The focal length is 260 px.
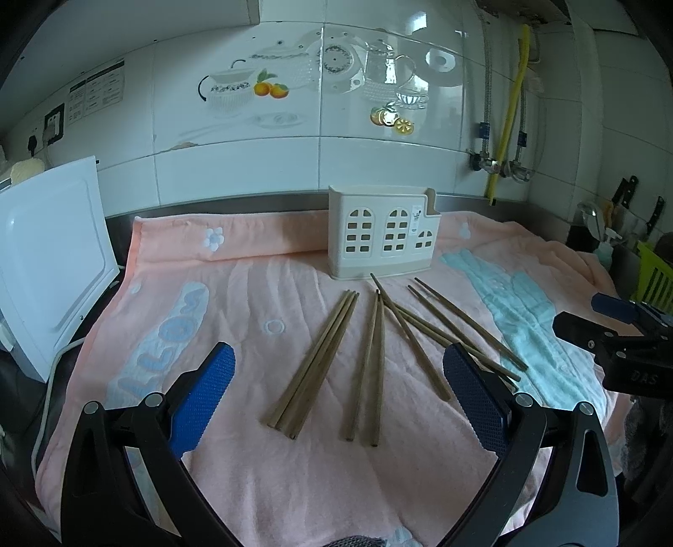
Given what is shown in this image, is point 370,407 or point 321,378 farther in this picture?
point 321,378

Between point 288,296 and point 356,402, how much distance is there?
195 mm

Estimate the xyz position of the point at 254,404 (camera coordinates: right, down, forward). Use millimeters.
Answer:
(-80, 125, 212)

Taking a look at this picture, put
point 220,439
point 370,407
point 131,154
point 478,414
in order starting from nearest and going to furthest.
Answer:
point 478,414, point 220,439, point 370,407, point 131,154

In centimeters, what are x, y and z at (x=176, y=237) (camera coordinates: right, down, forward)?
(-30.2, -6.4, 41.3)

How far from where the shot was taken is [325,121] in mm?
430

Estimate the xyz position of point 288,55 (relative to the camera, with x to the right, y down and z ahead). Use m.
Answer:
(-0.092, -0.397, 0.345)

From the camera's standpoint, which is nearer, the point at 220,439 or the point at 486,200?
the point at 220,439

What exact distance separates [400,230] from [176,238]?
0.40 meters

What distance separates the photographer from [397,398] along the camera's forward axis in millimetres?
228

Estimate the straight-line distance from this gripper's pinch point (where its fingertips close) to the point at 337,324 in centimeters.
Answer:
19.3

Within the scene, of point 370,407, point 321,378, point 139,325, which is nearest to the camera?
point 370,407

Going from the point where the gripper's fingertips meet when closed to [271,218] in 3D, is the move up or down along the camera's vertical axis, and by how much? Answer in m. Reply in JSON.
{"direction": "up", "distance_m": 0.133}

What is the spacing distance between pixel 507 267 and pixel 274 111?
0.57 m

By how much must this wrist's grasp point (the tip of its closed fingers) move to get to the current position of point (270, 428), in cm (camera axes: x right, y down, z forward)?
(-6.0, 10.3, 6.2)

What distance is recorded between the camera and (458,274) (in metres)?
0.45

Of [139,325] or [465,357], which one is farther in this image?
[139,325]

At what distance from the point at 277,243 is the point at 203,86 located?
34.1 cm

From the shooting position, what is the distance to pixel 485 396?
0.07m

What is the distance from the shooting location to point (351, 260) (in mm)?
409

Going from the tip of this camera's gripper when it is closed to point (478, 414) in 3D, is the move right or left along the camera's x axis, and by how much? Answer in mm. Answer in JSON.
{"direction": "right", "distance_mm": 49}

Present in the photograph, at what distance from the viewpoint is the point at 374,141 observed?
0.47 metres

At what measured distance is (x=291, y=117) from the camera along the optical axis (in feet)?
1.35

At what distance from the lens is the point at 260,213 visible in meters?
0.46

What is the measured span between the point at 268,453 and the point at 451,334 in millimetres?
256

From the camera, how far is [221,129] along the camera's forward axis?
38.7cm

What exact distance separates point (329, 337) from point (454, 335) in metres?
0.16
